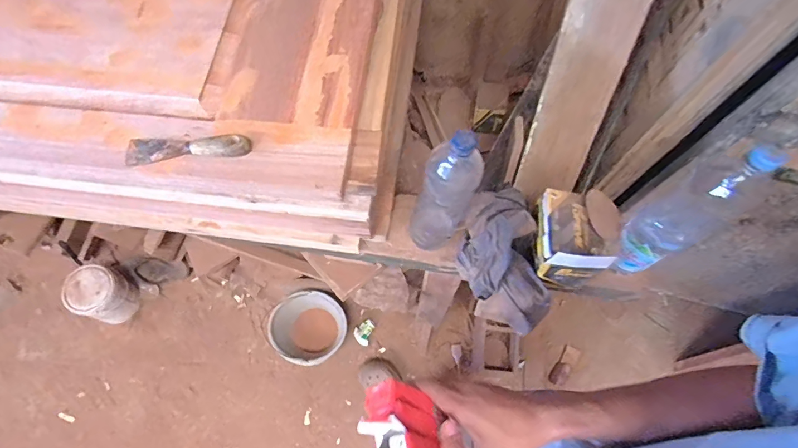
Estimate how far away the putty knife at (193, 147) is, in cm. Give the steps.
Opposite edges: (125, 153), (252, 142)
Physical size parallel to the image plane ≈ 17.9 cm
Size in pixels = √((252 - 125)² + (153 - 142)²) = 127 px
Focal length ≈ 410 px
Depth = focal length × physical size / size in pixels = 410 × 17.9 / 127 = 57.8 cm
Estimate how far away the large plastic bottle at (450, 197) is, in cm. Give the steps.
Opposite edges: (465, 130), (430, 250)
Physical size parallel to the image plane ≈ 20.0 cm
Size in pixels = √((465 - 430)² + (250 - 130)²) = 125 px
Depth = focal length × physical size / size in pixels = 410 × 20.0 / 125 = 65.6 cm
